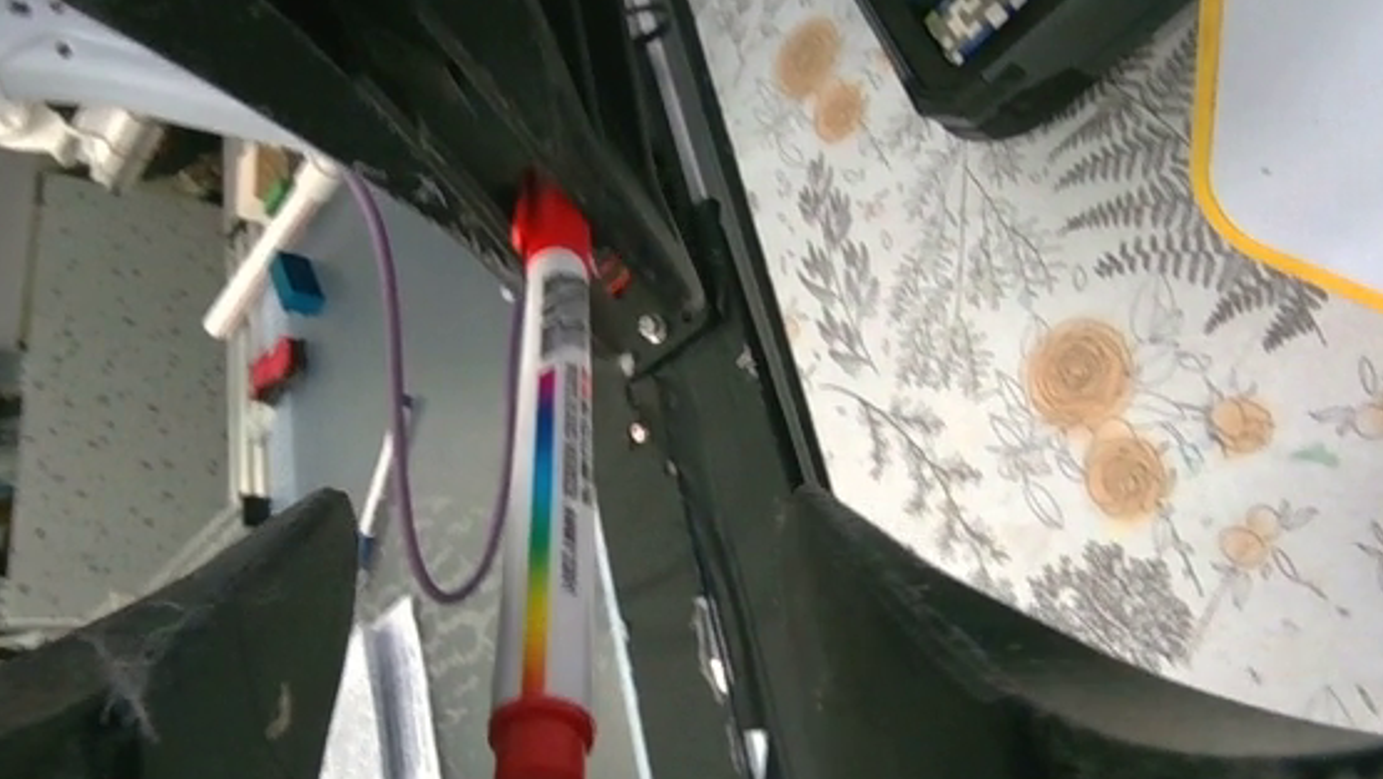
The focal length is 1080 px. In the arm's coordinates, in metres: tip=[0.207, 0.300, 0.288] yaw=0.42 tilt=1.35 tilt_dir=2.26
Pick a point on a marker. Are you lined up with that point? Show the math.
Marker: pixel (543, 730)
Where the gripper would land if lowered vertically: (1304, 633)
Offset right in the picture ≈ 0.026 m (measured parallel to the ground, though from here the point appears left of the landing spot)
Offset up in the picture ≈ -0.032 m
Picture right, in the arm's axes = (cos(yaw), sin(yaw)) = (cos(0.42), sin(0.42)) = (0.913, 0.408)
Picture up, in the arm's axes = (-sin(yaw), cos(yaw)) = (-0.408, 0.913)
Move = offset right * picture right + offset up * picture up = 0.026 * (0.913, 0.408) + (-0.032) * (-0.408, 0.913) = (0.037, -0.019) m
Target = tip + move = (0.207, 0.300) + (0.037, -0.019) = (0.244, 0.281) m
Length of the move = sqrt(0.037^2 + (-0.019)^2) = 0.042 m
Lined up (within 0.02 m)? 0.042 >= 0.02, so no
